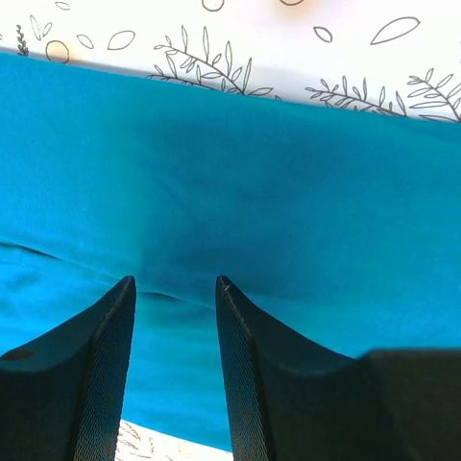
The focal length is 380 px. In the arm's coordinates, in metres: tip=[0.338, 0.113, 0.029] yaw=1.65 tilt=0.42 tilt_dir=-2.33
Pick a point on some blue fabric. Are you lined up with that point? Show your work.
Blue fabric: pixel (34, 182)
Spot straight below the gripper: (184, 263)
Error right in the image ≈ -0.065 m
Error up in the image ≈ 0.029 m
Image right, in the arm's axes = (cos(yaw), sin(yaw)) = (cos(1.65), sin(1.65)) = (-0.079, 0.997)
Image up, in the arm's axes = (-sin(yaw), cos(yaw)) = (-0.997, -0.079)
Move = error right × image right + error up × image up = -0.065 × (-0.079, 0.997) + 0.029 × (-0.997, -0.079) = (-0.024, -0.067) m
New position = tip + move = (0.338, 0.113) + (-0.024, -0.067) = (0.314, 0.046) m
Distance to move = √((-0.024)² + (-0.067)²) = 0.071 m
Lined up (within 0.02 m)? 0.071 ≥ 0.02, so no
